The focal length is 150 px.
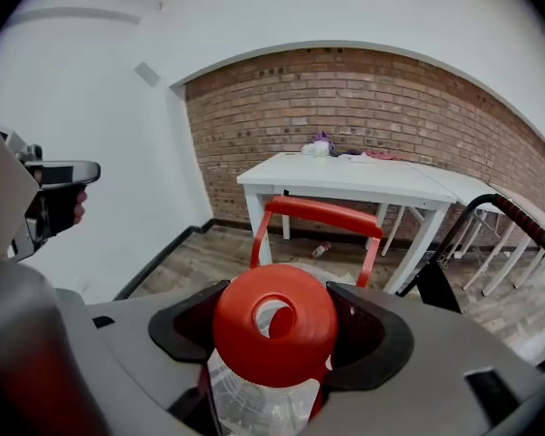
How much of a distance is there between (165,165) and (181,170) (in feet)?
0.497

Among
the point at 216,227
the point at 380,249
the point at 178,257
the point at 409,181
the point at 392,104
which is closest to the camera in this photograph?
the point at 409,181

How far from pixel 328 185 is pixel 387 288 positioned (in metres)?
0.696

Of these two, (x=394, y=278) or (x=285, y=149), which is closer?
(x=394, y=278)

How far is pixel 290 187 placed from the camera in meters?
0.498

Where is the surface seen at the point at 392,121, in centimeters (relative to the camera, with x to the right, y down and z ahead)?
(73.3, -59.0, 63.7)

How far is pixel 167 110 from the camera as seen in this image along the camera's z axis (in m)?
0.867

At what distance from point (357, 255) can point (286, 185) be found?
0.964 meters

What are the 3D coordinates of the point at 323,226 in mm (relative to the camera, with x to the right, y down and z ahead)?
(431, 71, 1200)

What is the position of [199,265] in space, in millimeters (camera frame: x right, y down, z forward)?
(-616, 406, 1137)

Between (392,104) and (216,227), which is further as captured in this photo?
(216,227)

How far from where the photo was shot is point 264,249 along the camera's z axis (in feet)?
2.444

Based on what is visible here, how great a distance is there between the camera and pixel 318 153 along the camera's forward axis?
709 mm

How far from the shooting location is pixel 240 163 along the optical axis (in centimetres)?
113.3

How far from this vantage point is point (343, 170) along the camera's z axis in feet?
1.716

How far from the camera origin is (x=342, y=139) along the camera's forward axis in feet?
2.653

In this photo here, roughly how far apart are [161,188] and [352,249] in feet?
5.652

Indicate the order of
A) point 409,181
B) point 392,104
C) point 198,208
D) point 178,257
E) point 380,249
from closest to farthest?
point 409,181
point 392,104
point 380,249
point 178,257
point 198,208

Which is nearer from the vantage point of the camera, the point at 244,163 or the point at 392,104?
the point at 392,104

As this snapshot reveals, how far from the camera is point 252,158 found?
1079 mm

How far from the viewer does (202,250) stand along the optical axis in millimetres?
1291

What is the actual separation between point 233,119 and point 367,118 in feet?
3.023

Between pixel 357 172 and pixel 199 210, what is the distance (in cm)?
141.0
